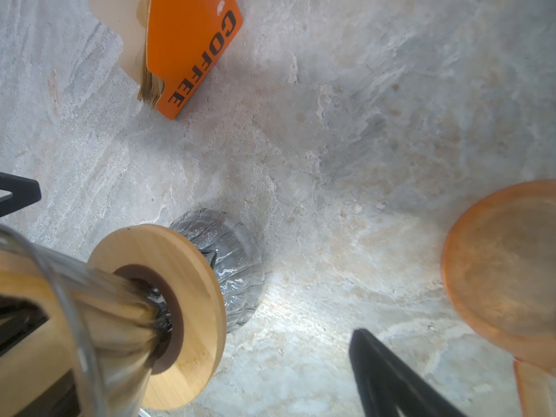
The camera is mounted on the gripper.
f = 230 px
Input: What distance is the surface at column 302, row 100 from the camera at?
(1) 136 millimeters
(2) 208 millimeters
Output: 2
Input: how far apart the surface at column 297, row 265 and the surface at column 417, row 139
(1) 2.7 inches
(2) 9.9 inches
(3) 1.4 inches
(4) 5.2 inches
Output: 4
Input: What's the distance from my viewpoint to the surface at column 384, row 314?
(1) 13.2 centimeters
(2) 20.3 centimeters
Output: 2
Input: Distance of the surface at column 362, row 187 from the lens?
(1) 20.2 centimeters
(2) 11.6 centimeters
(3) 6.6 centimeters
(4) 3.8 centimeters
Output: 1
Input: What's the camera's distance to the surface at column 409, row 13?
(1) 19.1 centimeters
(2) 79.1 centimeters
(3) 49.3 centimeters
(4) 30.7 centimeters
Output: 1
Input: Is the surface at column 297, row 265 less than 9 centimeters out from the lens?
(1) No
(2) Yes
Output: 1
